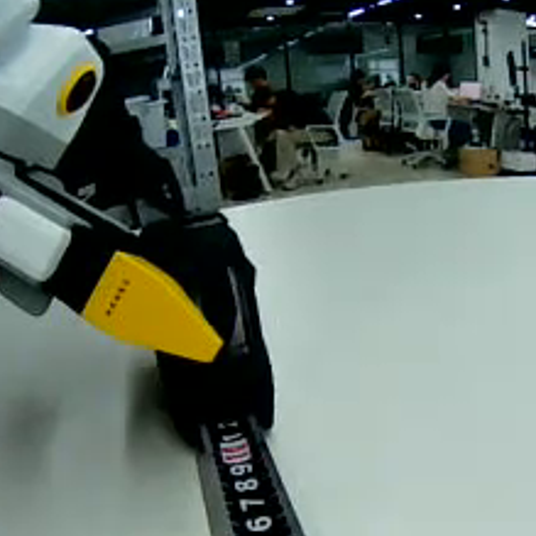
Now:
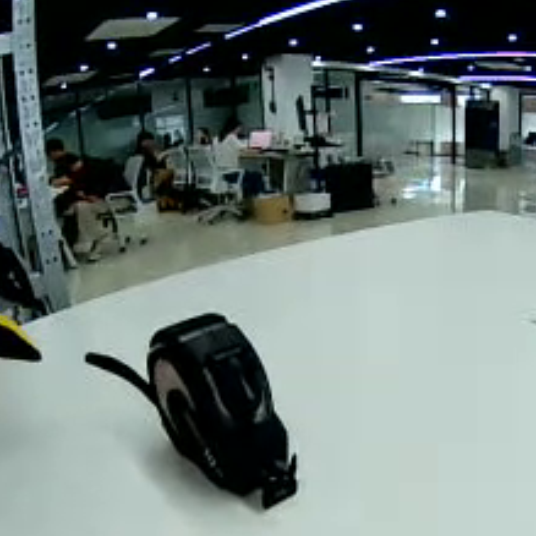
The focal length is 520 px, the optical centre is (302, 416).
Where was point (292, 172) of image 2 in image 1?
[500, 128]
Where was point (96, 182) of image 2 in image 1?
[296, 113]
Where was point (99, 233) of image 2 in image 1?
[297, 163]
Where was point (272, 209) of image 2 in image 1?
[478, 162]
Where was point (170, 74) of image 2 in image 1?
[380, 17]
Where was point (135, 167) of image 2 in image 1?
[339, 103]
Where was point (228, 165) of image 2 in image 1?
[436, 112]
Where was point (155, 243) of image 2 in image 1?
[354, 179]
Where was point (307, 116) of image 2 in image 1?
[517, 72]
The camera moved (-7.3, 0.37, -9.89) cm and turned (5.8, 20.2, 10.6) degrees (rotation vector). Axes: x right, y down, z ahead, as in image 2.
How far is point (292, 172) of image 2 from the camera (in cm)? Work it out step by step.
Match in image 1: (500, 128)
Lens distortion: too large to triangulate
Depth ~ 459.4 cm
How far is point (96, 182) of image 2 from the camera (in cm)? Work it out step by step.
Match in image 1: (296, 113)
Lens distortion: too large to triangulate
Depth ~ 414.7 cm
